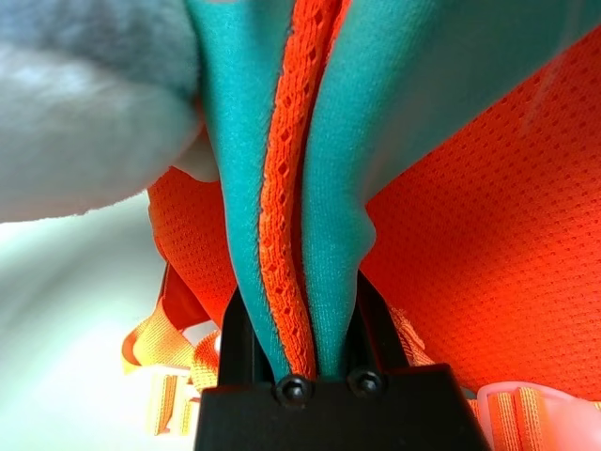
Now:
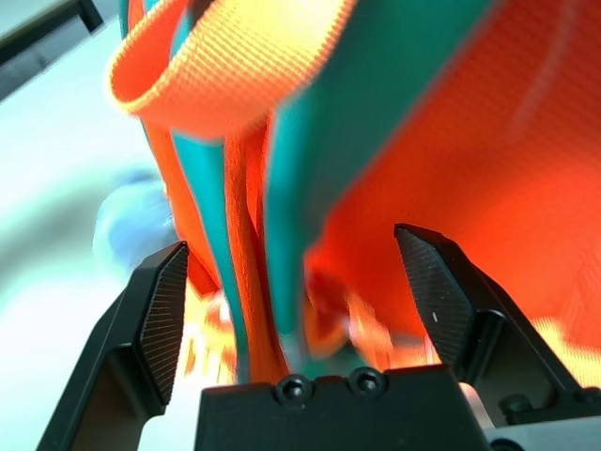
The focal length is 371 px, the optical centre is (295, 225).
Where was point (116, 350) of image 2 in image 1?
on the gripper
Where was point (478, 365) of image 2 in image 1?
on the gripper
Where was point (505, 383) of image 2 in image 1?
on the gripper
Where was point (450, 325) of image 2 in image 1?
on the gripper
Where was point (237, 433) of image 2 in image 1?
on the gripper
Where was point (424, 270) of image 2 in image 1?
on the gripper
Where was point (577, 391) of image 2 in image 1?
on the gripper
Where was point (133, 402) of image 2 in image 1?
on the gripper
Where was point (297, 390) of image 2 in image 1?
on the gripper
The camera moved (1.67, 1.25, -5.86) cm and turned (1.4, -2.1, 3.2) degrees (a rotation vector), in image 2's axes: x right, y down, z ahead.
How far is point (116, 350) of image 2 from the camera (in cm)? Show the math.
In image 1: it moves with the camera, so can't triangulate
Depth by eye ~ 8.2 cm
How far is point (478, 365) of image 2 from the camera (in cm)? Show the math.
In image 1: it moves with the camera, so can't triangulate
Depth by eye ~ 9.3 cm
